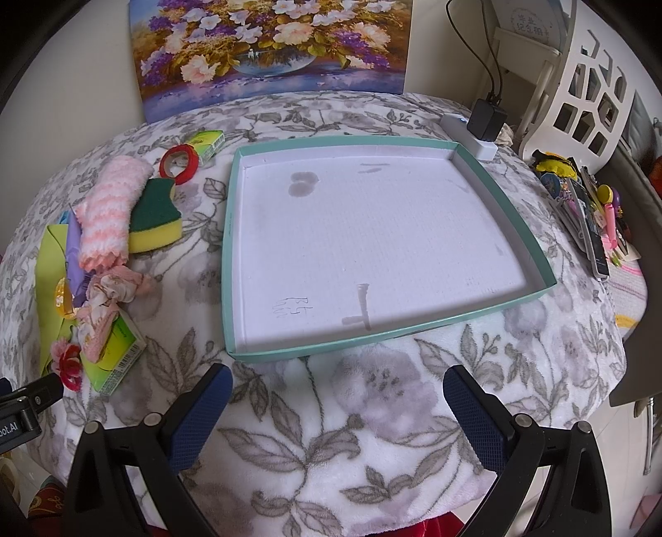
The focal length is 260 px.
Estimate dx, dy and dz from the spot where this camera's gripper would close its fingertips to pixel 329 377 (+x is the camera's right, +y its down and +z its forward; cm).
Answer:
(-0.5, 2.2, 3.8)

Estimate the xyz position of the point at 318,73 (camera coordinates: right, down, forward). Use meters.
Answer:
(-0.035, -0.454, 0.385)

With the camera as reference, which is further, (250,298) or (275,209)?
(275,209)

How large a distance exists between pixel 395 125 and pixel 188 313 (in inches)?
15.61

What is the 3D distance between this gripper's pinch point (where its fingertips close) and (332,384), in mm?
44

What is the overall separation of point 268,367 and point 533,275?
274 mm

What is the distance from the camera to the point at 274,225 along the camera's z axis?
224mm

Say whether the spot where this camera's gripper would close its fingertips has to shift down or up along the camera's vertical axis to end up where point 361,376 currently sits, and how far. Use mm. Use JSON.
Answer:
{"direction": "down", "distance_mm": 22}

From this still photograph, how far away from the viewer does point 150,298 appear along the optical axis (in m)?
0.18

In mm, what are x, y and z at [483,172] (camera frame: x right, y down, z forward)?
(190, -153, 262)

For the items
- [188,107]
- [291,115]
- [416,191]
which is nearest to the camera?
[416,191]

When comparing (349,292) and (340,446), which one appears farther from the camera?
(349,292)

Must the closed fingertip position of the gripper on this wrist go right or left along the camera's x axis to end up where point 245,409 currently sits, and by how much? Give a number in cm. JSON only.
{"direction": "left", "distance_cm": 6.2}

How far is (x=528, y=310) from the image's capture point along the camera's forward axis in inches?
7.82

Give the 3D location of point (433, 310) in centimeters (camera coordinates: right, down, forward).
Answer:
(7.9, 1.5, 19.4)

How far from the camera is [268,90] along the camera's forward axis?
1.310 ft

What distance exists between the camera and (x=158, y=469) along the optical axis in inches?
1.62

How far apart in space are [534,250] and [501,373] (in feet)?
0.47

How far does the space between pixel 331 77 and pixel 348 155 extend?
12.12 inches

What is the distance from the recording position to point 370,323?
18.6cm

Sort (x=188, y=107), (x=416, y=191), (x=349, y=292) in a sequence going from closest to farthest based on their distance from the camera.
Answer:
(x=349, y=292), (x=416, y=191), (x=188, y=107)

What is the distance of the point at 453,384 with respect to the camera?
9.5 cm

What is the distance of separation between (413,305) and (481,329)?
0.218ft

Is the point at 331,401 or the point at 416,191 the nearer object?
the point at 331,401

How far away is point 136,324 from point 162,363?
5.0 cm

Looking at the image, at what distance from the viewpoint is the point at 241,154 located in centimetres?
24.4

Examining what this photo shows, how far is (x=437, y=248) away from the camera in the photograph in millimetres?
223
